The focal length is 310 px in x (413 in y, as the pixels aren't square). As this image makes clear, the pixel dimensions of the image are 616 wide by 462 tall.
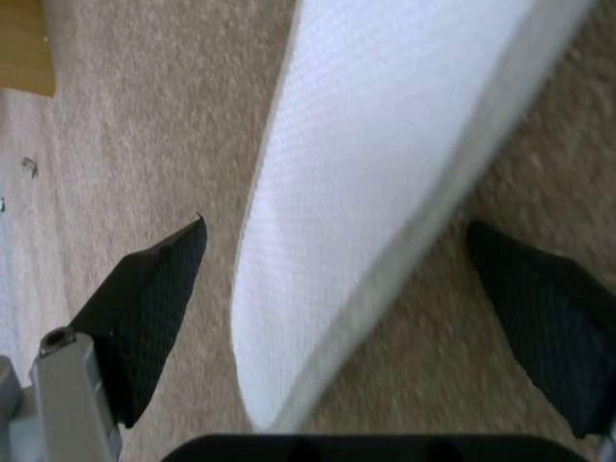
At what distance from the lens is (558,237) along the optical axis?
97 mm

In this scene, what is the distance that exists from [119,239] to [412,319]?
30.9cm

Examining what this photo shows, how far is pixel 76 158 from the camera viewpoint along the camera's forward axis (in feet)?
1.328

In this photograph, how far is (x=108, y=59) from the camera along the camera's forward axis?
12.68 inches

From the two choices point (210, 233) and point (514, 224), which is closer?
point (514, 224)

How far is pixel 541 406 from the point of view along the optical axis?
0.336 feet

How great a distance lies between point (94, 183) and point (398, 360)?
0.380 metres

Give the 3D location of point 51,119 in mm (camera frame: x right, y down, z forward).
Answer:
(-400, -127, 477)

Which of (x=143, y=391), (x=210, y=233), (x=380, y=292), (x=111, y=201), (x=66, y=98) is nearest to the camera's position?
(x=143, y=391)

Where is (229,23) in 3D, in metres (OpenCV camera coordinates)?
(-0.050, -0.097, 0.195)

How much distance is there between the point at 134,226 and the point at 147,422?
143 mm

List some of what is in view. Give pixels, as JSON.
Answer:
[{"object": "insole", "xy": [359, 161]}]

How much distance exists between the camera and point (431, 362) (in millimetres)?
125

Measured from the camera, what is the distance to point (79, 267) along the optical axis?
0.418 m

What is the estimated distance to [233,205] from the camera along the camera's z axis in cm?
20.0

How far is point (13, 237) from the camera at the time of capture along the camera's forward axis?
0.743 m

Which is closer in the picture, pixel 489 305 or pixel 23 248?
pixel 489 305
